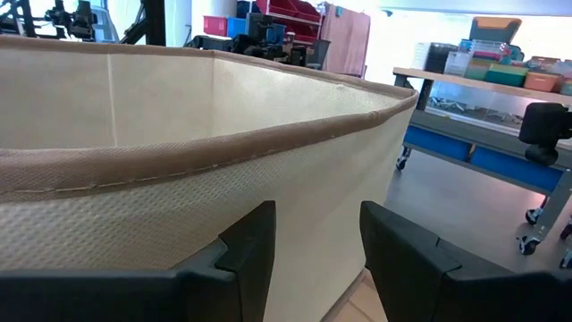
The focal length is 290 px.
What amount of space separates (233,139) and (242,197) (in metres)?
0.022

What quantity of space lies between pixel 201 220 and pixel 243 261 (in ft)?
0.119

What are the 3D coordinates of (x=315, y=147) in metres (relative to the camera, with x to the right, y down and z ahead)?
(0.012, -0.007, 0.127)

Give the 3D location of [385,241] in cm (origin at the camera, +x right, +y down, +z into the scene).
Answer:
(2.7, 2.1, 7.9)

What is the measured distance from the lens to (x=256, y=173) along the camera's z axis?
104 millimetres

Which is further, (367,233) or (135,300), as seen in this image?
(367,233)

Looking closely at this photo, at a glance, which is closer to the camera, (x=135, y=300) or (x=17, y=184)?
(x=135, y=300)

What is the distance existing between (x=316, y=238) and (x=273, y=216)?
0.076m

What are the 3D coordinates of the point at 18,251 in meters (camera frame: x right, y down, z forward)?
(-0.064, 0.021, 0.068)

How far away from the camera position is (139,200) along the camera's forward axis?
0.078 metres

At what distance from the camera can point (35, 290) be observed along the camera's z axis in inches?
1.38

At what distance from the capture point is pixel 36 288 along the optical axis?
0.035 m

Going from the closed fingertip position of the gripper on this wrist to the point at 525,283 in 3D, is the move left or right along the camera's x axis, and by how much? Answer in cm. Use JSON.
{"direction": "right", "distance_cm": 2.2}

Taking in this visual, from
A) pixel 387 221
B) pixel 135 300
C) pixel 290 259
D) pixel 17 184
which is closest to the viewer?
pixel 135 300

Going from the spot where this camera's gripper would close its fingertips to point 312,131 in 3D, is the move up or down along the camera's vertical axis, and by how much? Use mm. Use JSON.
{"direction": "up", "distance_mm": 33}

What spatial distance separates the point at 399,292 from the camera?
7.4cm

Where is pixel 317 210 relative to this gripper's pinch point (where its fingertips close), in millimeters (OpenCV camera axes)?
(5, 5, 40)

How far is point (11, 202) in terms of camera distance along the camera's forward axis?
2.51 inches

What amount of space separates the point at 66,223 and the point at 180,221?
0.028m

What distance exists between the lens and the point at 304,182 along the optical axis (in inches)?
5.12

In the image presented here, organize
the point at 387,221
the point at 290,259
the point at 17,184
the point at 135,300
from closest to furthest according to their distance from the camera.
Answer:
the point at 135,300
the point at 17,184
the point at 387,221
the point at 290,259

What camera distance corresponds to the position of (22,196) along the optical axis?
0.064 meters

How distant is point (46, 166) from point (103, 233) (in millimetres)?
22

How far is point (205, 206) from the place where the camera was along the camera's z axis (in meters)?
0.092

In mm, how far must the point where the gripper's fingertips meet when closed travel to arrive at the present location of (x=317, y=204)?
38

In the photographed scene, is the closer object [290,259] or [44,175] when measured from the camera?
[44,175]
